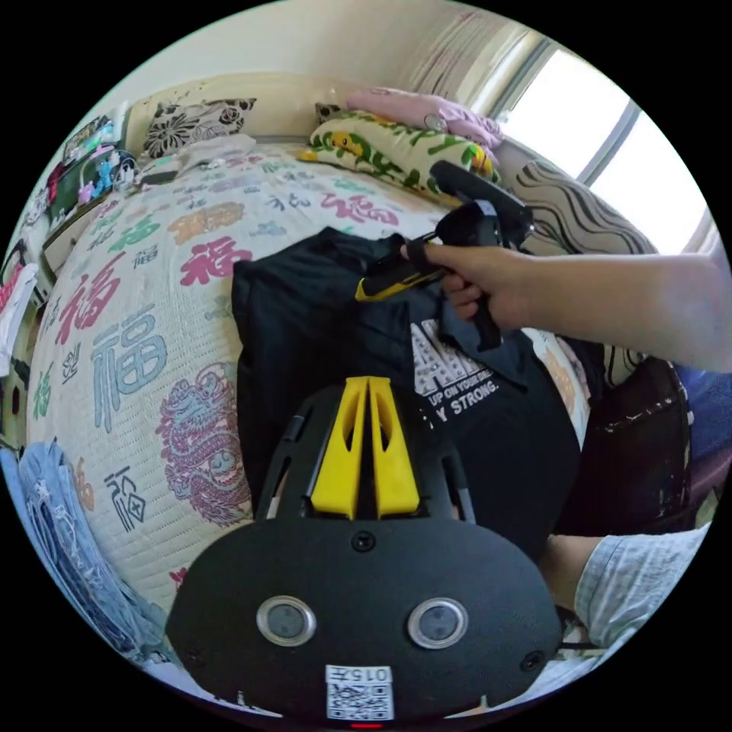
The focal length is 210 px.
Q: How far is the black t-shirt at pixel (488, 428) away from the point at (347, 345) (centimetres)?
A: approx. 22.9 centimetres
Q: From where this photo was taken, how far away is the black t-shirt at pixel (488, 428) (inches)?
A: approx. 10.8 inches
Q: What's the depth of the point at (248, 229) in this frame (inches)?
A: approx. 12.6 inches
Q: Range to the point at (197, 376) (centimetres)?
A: approx. 19.2 centimetres
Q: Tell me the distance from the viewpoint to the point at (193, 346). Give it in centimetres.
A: approx. 20.4 centimetres
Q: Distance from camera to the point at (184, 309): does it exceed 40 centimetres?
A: no
